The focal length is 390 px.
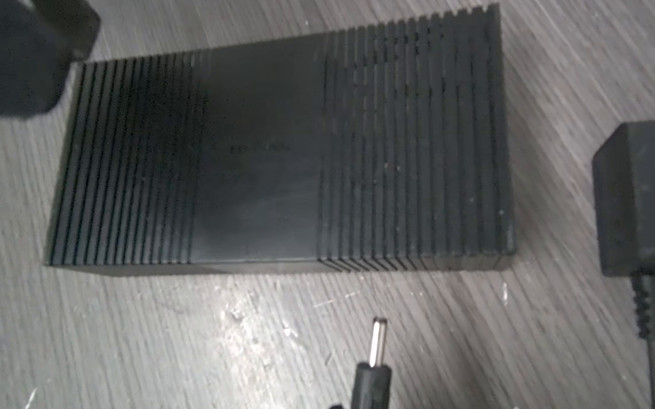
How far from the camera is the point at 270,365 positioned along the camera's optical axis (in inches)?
5.04

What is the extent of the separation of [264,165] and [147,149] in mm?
41

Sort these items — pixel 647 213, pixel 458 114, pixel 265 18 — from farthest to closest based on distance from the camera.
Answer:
pixel 265 18 > pixel 458 114 > pixel 647 213

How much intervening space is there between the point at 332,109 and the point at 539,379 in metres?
0.09

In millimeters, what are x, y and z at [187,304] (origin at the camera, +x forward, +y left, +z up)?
(144, 48, -34)

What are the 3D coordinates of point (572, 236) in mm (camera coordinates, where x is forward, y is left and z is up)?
(106, -74, -9)

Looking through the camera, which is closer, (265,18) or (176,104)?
(176,104)

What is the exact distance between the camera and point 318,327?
12.6 centimetres

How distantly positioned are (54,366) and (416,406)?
0.13 m

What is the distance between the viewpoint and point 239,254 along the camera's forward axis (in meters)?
0.11

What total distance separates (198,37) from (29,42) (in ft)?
0.33

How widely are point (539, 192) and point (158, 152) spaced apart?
119 millimetres

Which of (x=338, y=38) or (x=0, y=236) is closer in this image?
(x=338, y=38)

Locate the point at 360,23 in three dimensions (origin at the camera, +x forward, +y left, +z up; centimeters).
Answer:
(14.9, -1.3, 6.4)

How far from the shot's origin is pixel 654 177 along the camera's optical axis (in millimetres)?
82

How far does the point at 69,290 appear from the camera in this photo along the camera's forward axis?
16.3 cm

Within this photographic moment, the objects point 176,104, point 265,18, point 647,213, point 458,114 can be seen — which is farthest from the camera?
point 265,18

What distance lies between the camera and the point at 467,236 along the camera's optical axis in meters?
0.09

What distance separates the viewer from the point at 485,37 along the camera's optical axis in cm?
10.5

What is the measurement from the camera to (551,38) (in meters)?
0.12

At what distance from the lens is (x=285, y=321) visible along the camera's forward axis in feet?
0.43

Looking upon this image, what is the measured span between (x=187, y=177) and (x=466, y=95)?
85mm

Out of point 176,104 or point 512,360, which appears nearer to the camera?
point 512,360
